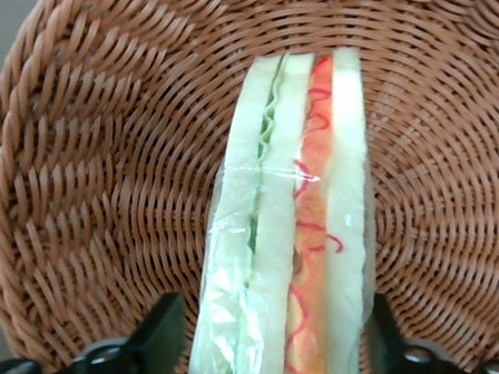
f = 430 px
[request] Turning the picture 90 degrees clockwise into portrait, which half would hold the round reddish-brown wicker basket at pixel [486, 121], the top or bottom?
A) bottom
B) top
[reply] A
[request] If the round reddish-brown wicker basket at pixel [486, 121] must end up exactly halfway across the photo, which way does it travel, right or left?
A) left
B) right
[reply] A
